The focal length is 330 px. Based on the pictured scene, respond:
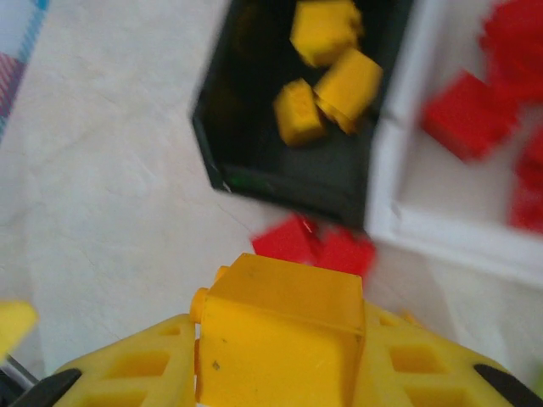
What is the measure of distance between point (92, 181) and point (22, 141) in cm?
15.5

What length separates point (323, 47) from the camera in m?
0.24

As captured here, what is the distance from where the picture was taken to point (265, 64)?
25.9 centimetres

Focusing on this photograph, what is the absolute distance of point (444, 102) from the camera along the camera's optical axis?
19.5cm

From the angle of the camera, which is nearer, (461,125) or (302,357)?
(302,357)

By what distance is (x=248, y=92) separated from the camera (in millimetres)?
251

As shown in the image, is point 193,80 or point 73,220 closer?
point 193,80

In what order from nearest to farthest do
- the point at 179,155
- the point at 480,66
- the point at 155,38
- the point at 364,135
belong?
the point at 364,135 < the point at 480,66 < the point at 179,155 < the point at 155,38

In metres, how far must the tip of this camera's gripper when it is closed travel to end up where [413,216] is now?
0.12

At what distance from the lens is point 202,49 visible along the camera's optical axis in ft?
1.07

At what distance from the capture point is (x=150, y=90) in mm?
347

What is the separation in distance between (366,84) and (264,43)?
0.09m

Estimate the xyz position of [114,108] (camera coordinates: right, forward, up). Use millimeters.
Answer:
(-169, 365, 106)

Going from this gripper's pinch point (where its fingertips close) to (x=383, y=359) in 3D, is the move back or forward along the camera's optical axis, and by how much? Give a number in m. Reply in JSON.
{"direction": "back", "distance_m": 0.027}

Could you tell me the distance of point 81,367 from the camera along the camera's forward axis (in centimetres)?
6.3

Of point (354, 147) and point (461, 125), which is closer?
point (461, 125)

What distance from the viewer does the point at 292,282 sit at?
0.09m

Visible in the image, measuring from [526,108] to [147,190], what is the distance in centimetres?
30.6

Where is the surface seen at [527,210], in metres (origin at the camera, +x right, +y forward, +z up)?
(0.142, 0.180, -0.003)

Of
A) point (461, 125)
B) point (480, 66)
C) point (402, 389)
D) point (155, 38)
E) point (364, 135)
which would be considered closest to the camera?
point (402, 389)

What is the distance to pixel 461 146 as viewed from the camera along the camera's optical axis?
0.20 meters

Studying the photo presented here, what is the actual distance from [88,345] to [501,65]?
0.40 m

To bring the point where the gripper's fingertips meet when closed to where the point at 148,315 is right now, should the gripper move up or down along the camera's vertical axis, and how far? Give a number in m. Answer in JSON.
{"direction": "down", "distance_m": 0.065}

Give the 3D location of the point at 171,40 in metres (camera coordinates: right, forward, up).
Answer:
(-0.100, 0.346, 0.172)

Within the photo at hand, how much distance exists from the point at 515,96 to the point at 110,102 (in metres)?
0.37

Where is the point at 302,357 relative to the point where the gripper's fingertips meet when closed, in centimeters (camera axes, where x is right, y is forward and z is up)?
(0.6, -2.1, 0.2)

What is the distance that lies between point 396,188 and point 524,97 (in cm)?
8.7
